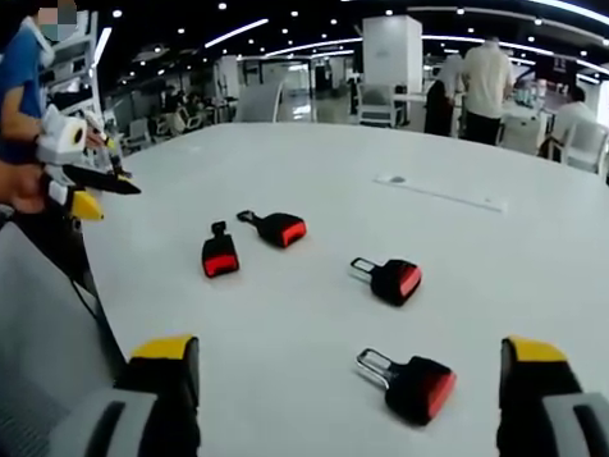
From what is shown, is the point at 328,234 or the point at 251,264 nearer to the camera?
the point at 251,264

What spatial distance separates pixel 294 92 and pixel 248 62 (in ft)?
5.217

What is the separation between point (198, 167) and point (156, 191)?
0.194m

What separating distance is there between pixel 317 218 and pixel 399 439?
0.373 meters

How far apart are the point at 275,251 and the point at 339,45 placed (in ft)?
21.316

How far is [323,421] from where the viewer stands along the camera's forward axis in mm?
181

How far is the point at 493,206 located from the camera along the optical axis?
0.445 meters

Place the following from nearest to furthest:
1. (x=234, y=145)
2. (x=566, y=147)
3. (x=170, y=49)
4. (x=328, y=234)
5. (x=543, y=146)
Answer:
(x=328, y=234), (x=234, y=145), (x=566, y=147), (x=543, y=146), (x=170, y=49)

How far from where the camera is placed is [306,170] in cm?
70.1

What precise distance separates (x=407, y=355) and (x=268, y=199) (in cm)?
42.4

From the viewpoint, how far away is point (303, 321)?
281 millimetres

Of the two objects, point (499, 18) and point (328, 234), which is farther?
point (499, 18)

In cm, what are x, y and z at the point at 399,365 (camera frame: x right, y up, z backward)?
(7.9, -12.0, -20.2)

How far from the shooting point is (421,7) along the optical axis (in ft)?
11.169

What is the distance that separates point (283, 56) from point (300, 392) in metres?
7.022

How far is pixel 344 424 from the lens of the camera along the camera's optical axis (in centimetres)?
17.7

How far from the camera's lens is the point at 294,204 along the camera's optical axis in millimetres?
531

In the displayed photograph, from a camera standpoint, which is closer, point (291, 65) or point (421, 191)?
point (421, 191)

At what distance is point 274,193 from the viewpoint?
583 mm

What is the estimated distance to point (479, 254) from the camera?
1.094 ft

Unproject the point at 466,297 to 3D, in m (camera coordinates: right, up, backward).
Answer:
(0.190, -0.085, -0.272)

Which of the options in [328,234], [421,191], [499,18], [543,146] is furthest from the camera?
[499,18]

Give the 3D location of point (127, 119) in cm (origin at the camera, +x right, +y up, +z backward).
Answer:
(-420.0, 242.5, -489.3)
